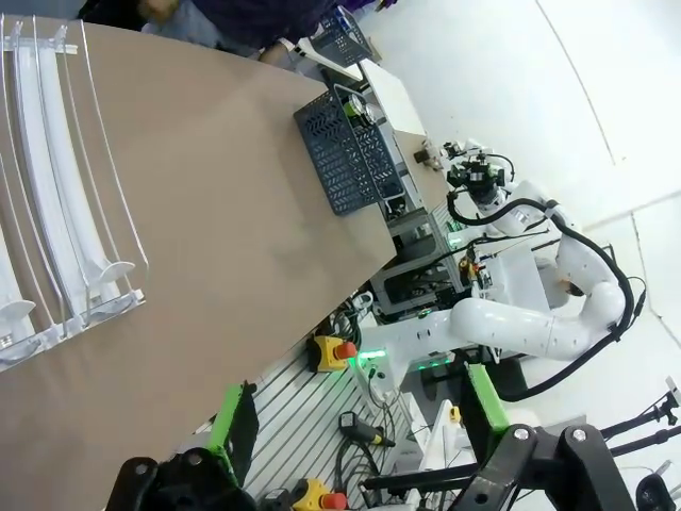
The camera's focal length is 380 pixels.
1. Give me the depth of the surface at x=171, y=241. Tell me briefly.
The range from the camera to the surface at x=171, y=241 is 47.3cm.
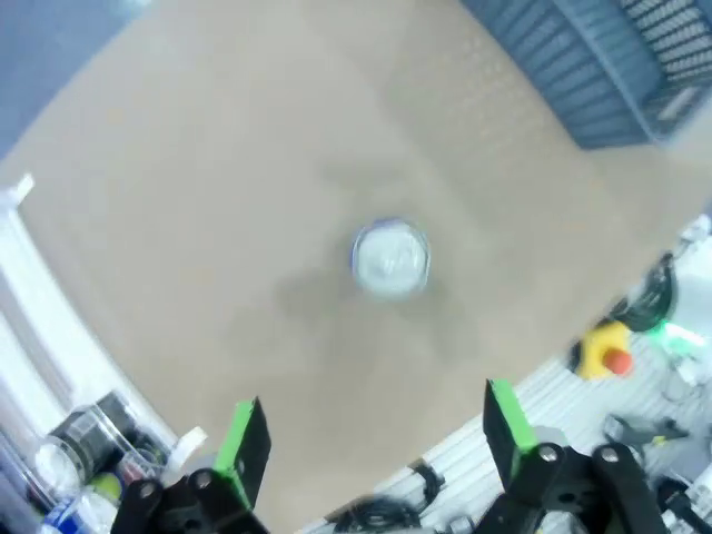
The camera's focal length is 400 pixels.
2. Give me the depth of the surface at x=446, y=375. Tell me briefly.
The range from the camera to the surface at x=446, y=375 is 41.2cm.
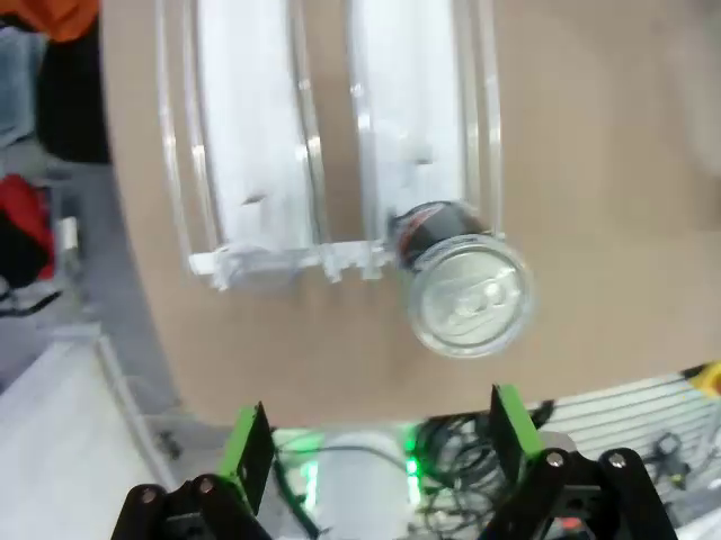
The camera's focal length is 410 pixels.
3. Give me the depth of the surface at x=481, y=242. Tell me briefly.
The range from the camera to the surface at x=481, y=242 is 16.2cm.
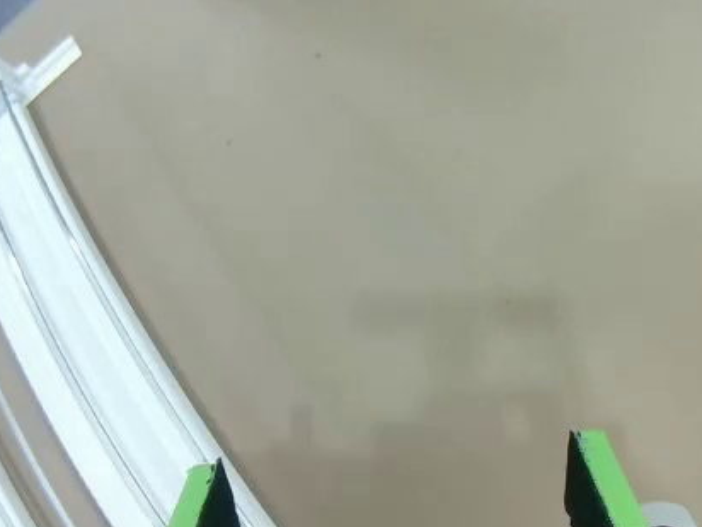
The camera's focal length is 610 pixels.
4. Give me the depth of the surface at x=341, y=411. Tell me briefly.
The range from the camera to the surface at x=341, y=411 is 24.5cm.
